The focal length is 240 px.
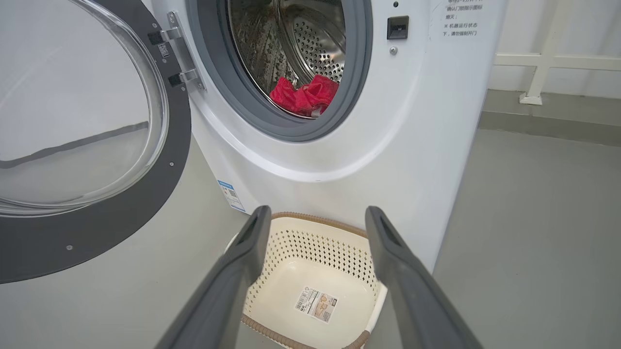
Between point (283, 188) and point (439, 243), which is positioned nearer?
point (439, 243)

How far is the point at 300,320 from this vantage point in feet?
1.53

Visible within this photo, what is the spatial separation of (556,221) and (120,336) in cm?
103.7

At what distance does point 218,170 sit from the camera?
0.67 metres

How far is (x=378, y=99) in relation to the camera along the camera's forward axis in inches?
12.57

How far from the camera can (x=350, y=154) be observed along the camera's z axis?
15.59 inches

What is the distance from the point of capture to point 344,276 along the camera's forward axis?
20.61 inches

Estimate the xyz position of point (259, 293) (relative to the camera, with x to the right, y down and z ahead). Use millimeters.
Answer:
(-111, 266, 526)

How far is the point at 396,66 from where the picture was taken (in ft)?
0.93

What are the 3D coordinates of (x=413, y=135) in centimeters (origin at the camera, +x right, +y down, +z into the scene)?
(13.1, -4.9, 30.2)

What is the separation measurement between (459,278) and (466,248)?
3.32 inches

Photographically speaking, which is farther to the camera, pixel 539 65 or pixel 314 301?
pixel 539 65

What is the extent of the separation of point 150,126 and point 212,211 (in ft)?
1.37

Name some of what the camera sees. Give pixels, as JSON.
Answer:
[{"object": "white rail", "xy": [592, 63]}]

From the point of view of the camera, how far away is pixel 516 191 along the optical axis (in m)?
0.64

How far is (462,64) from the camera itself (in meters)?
0.23

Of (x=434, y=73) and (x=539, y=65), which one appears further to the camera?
(x=539, y=65)

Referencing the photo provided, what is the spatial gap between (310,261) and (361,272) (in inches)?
5.04
